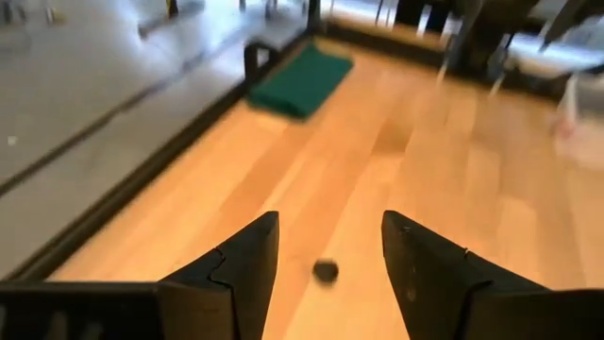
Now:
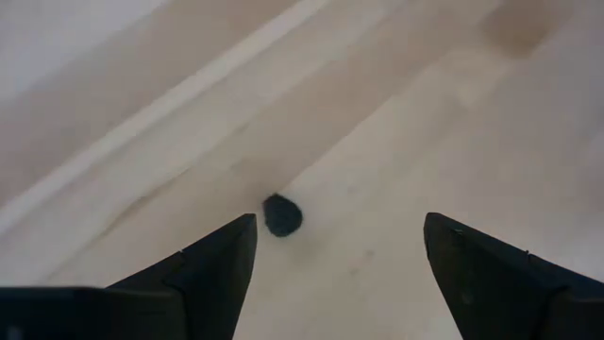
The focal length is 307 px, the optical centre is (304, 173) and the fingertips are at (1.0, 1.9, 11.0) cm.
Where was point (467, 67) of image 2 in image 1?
[380, 164]
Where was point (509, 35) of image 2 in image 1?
[391, 143]
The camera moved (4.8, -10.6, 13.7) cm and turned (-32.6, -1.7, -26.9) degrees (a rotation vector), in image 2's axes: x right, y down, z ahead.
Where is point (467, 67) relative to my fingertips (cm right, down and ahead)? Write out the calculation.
Match in image 1: (380, 164)
Lens distortion: small
Corrected for the turn = (380, 164) rotated by (32.6, 1.7, 26.9) degrees = (444, 20)
Parallax in y = 20 - 67 = -47 px
Pixels from centre = 20 - 173 = -153 px
Depth = (focal length · move down - pixels from centre · move ahead) / parallax = (307 · (-10.6) - (-153) · 13.7) / (-47) = (-3254.2 - (-2096.1)) / (-47) = -1158.1 / (-47) = 24.6 cm
Right of the camera ≈ 13.3 cm
Down from the camera ≈ -8.5 cm
Offset = (right, down, depth) - fingertips = (13.3, -8.5, 24.6) - (1.0, 1.9, 11.0) = (12.3, -10.4, 13.6) cm
Between the fingers? no
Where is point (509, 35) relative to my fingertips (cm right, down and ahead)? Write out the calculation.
Match in image 1: (391, 143)
Lens distortion: small, but the point shifts too little to triangulate reliably
Depth by eye ≈ 25.2 cm
Right of the camera ≈ 17.0 cm
Down from the camera ≈ -11.5 cm
Offset = (right, down, depth) - fingertips = (17.0, -11.5, 25.2) - (1.0, 1.9, 11.0) = (16.0, -13.4, 14.2) cm
Between the fingers? no
